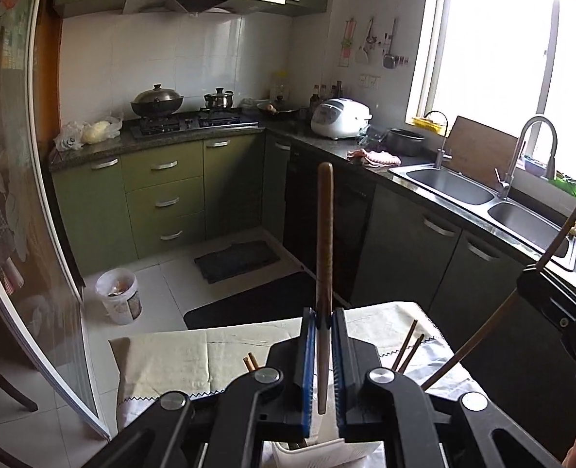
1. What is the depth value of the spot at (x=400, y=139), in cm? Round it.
142
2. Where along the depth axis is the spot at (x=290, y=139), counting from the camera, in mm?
1551
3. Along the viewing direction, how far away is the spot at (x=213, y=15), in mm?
1629
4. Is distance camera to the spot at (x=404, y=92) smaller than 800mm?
no
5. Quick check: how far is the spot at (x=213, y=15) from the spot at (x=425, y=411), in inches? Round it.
90
